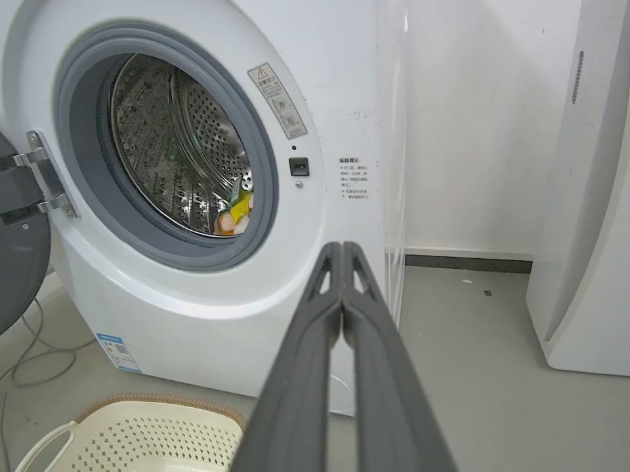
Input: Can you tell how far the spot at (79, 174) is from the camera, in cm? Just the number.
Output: 50.2
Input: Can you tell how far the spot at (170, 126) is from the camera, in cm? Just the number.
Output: 65.4
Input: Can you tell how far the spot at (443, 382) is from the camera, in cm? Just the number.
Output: 63.7
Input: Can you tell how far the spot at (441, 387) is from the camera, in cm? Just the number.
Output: 62.7
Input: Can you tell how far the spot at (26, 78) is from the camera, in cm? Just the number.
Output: 44.6
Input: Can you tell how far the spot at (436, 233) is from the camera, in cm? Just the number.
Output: 90.2
